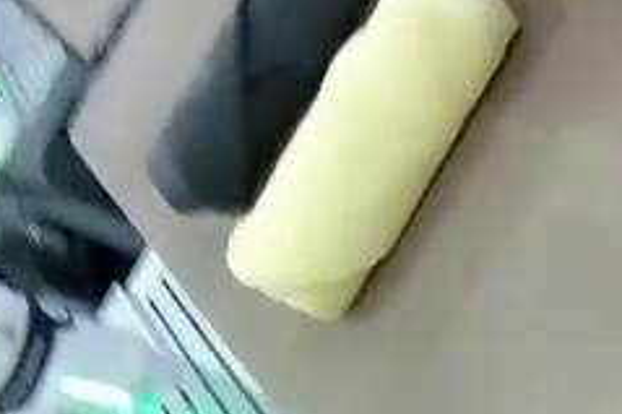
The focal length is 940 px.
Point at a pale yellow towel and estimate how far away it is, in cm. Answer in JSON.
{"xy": [407, 79], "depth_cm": 50.7}
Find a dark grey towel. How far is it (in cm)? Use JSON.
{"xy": [227, 131], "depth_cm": 65.0}
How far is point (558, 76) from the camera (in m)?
0.51
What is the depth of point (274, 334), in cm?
60.9
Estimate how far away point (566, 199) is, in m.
0.47
